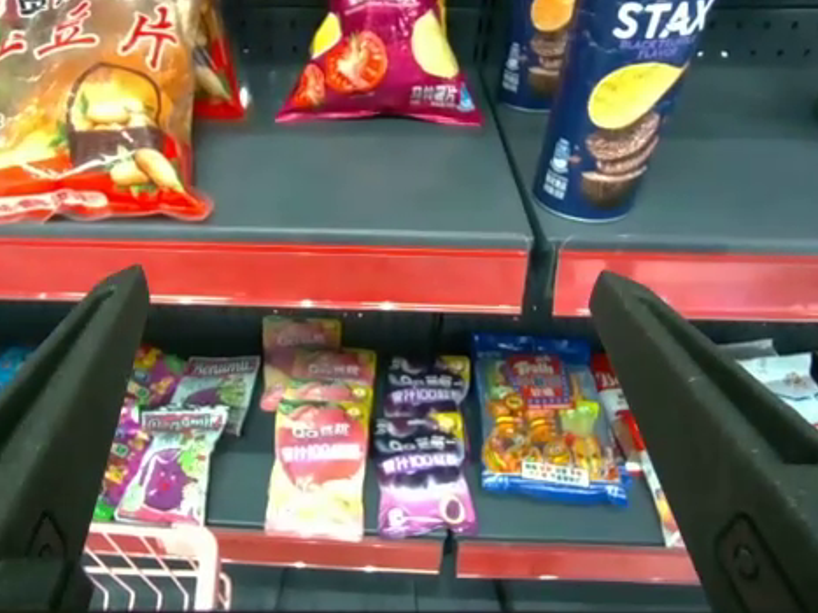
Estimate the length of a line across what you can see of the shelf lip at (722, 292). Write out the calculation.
Actual size ~ 4.1 cm
Edges: (722, 320), (723, 253)
Apparent size = sqrt((723 - 722)**2 + (320 - 253)**2) = 67 px
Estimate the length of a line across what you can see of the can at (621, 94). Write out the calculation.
Actual size ~ 6.5 cm
Edges: (563, 72), (670, 114)
Apparent size = sqrt((670 - 563)**2 + (114 - 72)**2) = 115 px
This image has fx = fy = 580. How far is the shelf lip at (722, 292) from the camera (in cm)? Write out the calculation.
Distance = focal length * actual size / apparent size = 580 * 4.1 / 67 = 35.5 cm
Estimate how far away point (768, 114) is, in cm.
47.1
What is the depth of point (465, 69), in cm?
53.7
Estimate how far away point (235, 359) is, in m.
0.801
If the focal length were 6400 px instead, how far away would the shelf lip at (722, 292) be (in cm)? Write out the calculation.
Distance = focal length * actual size / apparent size = 6400 * 4.1 / 67 = 391.6 cm
